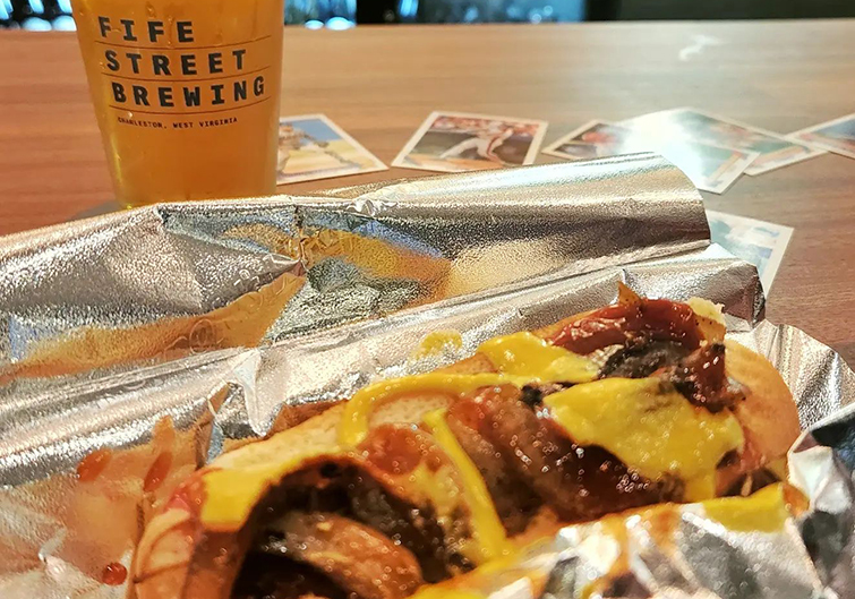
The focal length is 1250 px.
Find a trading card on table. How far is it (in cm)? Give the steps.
Position in the image: (677, 151)
Edges: (555, 142), (745, 167)
Size in pixels = √((745 − 555)² + (167 − 142)²) = 192 px
Actual size ≈ 8.5 cm
Distance = focal length × actual size / size in pixels = 1250 × 8.5 / 192 = 55.3 cm
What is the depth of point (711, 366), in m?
0.352
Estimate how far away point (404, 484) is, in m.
0.321
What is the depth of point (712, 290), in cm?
40.6
